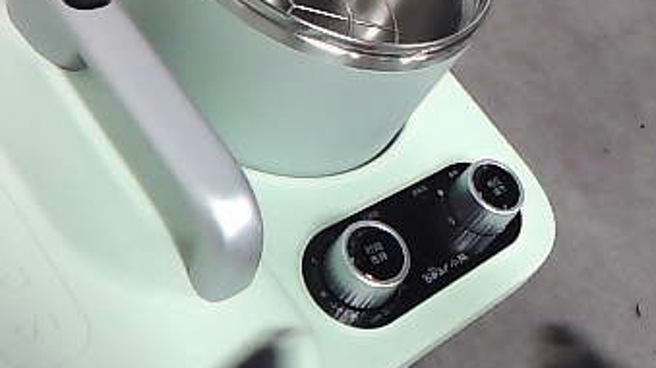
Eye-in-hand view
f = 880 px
The width across the knob seen at column 370, row 258 works out to 0.04 m.
The knob seen at column 370, row 258 lies at roughly 0.37 m from the camera.
